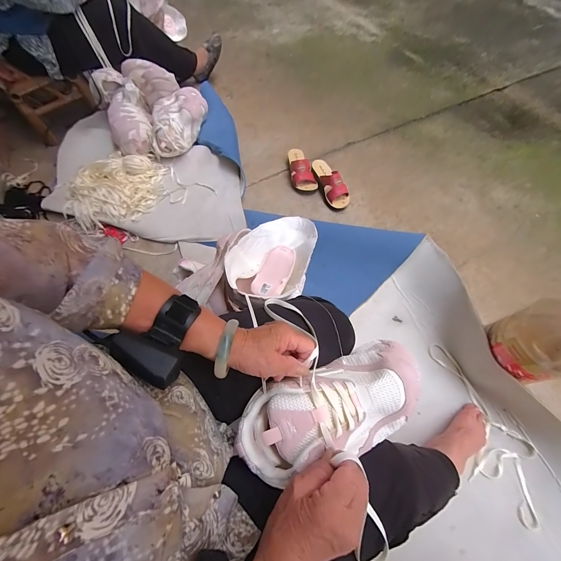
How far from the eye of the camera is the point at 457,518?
593mm

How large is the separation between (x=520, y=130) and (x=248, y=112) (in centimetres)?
117.7

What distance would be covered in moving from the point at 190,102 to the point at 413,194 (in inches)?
35.50

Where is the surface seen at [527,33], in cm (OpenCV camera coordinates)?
(135.5, -135.1, 148.5)

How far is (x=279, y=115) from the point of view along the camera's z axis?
3.917ft

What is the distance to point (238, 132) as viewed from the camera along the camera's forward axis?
1.198 metres

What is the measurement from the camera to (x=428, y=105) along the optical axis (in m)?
1.204

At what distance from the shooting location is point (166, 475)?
7.46 inches

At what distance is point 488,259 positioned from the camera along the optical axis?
87.0cm

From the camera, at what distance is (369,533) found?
0.302 metres

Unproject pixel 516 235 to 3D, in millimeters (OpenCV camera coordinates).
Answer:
(795, -151, 914)

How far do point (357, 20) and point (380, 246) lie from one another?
1.546 metres

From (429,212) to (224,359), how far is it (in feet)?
3.155

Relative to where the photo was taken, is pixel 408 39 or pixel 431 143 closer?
pixel 431 143

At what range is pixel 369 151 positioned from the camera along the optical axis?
1109 mm

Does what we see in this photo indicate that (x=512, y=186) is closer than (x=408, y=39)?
Yes

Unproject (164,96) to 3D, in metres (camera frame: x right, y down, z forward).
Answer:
(-0.456, -0.721, 1.063)

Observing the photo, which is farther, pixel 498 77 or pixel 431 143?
pixel 498 77

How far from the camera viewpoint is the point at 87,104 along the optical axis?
1132 millimetres

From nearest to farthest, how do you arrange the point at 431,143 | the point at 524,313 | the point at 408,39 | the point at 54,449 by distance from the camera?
the point at 54,449, the point at 524,313, the point at 431,143, the point at 408,39

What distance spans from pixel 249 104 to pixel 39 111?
87.7cm

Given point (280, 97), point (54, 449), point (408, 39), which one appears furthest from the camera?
point (408, 39)

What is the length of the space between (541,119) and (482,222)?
65.8 cm
